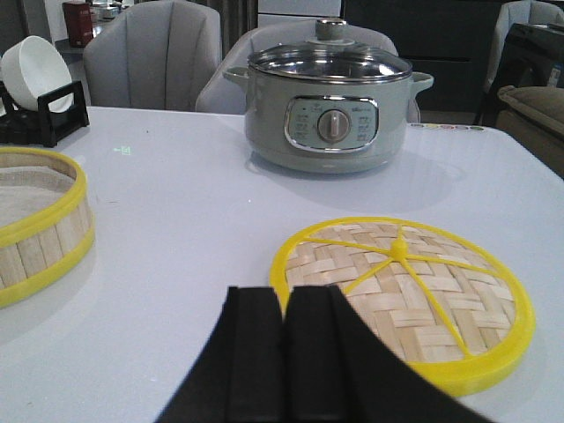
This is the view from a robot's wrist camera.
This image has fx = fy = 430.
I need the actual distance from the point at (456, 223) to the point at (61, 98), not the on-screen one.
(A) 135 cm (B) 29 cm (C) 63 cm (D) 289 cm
C

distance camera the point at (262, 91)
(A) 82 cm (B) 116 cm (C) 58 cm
C

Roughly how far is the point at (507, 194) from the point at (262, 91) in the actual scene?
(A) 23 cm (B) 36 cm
B

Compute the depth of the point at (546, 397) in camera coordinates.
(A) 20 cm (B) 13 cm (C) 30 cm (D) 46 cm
C

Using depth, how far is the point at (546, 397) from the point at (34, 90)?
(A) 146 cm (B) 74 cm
B

